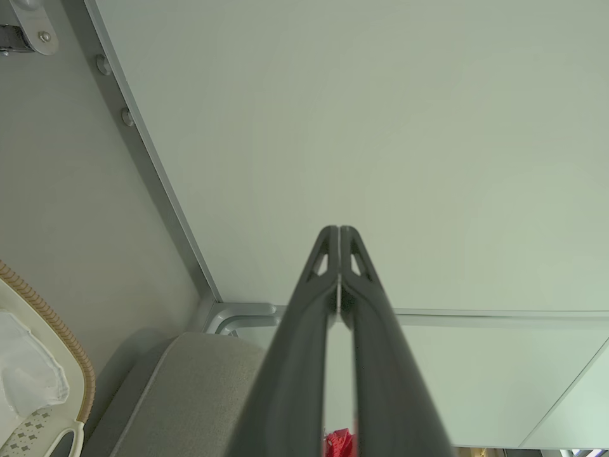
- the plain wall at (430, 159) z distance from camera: 0.575m
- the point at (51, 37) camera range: 0.438m
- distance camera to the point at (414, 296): 0.831m
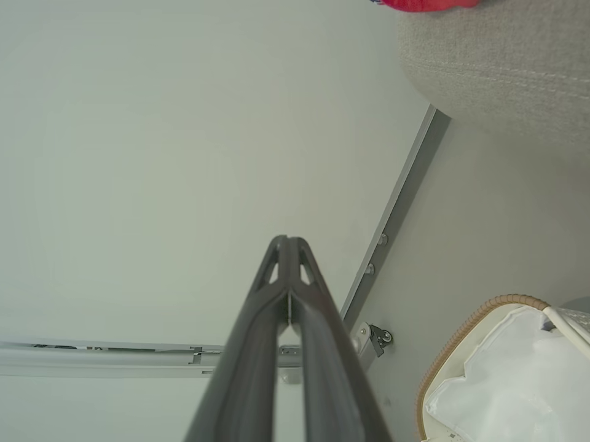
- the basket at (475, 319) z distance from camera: 0.407m
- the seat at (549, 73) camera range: 0.171m
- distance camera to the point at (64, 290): 0.703m
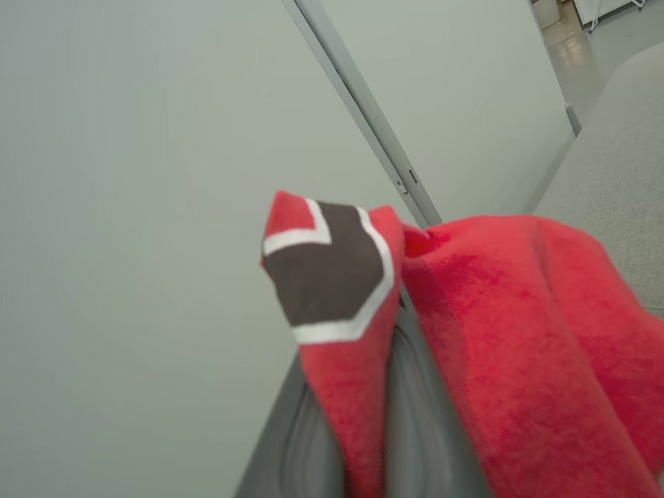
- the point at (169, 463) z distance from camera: 0.487m
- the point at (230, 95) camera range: 0.545m
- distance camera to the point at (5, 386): 0.391m
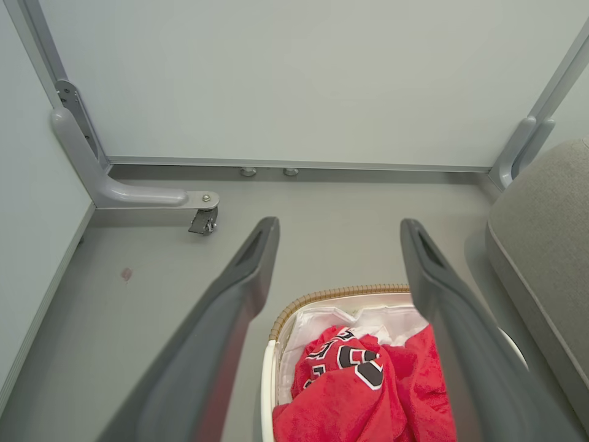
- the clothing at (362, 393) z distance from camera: 0.285m
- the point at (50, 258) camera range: 0.457m
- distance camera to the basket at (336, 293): 0.401m
